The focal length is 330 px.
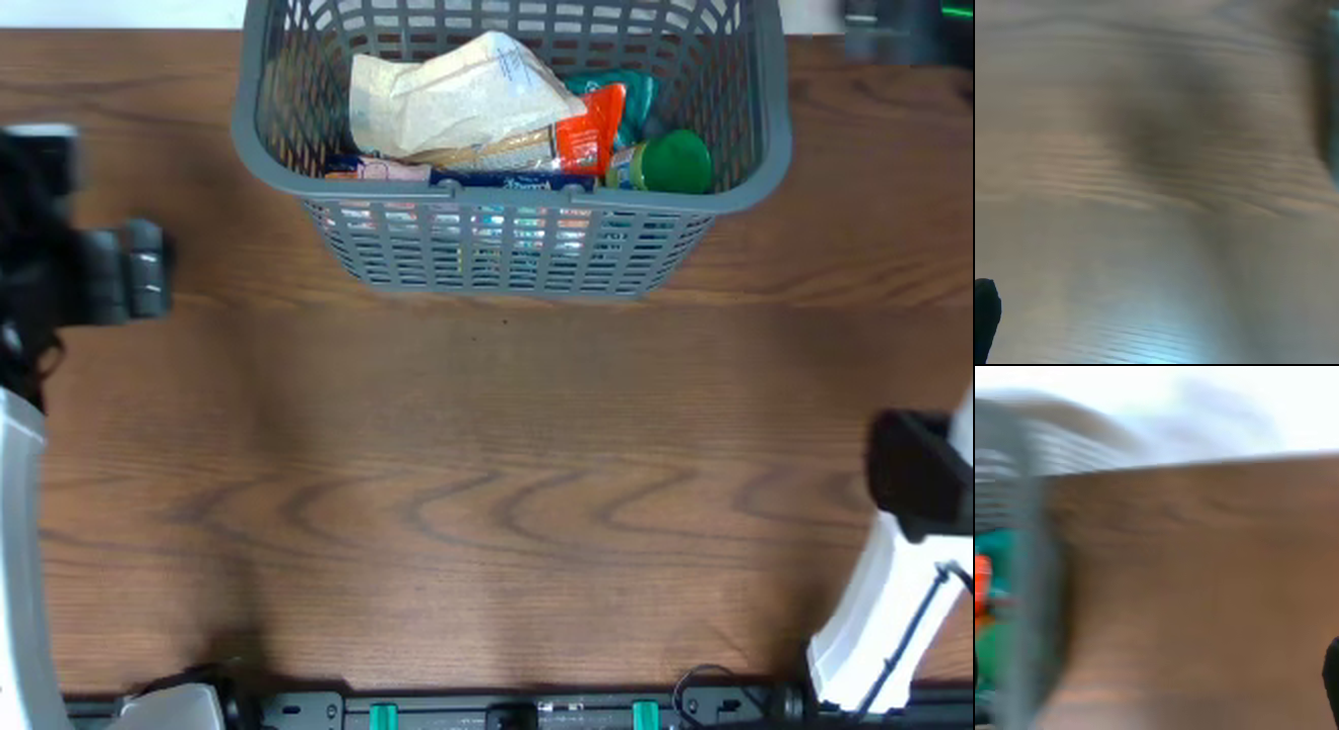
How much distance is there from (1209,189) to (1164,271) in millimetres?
100

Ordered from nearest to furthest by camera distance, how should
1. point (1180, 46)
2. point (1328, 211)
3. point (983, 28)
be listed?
1. point (1328, 211)
2. point (1180, 46)
3. point (983, 28)

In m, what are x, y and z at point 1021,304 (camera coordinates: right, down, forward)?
(-0.143, 0.130, 0.344)

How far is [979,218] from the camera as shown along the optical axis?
0.370 m

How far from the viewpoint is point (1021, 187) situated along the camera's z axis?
375mm

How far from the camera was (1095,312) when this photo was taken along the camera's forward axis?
1.104 ft

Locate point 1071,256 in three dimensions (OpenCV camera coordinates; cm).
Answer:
(-9.2, 8.0, 35.3)

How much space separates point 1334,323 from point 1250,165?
0.177 metres

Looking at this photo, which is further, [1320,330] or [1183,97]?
[1183,97]

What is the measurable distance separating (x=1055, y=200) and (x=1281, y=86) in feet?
0.955

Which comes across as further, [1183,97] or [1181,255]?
[1183,97]

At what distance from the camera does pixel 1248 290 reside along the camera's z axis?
33.1cm

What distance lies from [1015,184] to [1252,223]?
270 millimetres

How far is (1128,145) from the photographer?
0.379 metres

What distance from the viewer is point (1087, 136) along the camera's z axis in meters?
0.385

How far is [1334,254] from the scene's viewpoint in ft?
1.096

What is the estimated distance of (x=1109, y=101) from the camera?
39.5cm

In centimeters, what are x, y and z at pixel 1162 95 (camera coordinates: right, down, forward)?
(0.6, -10.3, 39.1)

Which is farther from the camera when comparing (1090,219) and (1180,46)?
(1180,46)

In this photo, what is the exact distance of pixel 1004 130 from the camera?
395 millimetres

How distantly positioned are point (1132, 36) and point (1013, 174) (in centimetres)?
22.4

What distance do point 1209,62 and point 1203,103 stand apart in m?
0.056

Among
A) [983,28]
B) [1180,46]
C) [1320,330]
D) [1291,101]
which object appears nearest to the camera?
[1320,330]
